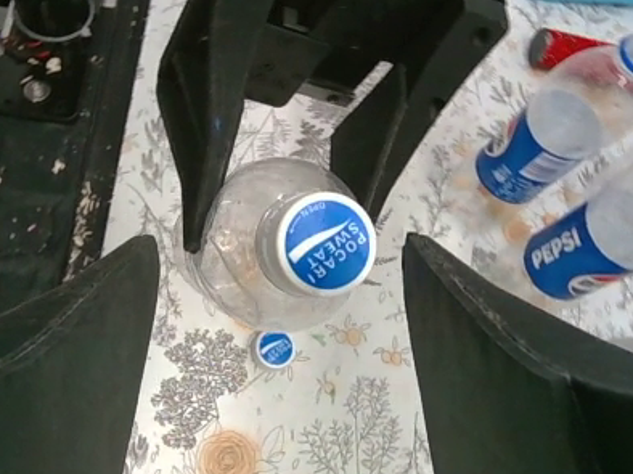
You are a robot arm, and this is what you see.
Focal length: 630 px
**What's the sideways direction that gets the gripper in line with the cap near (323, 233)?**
Right.

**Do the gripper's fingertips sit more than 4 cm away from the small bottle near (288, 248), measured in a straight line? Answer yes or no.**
No.

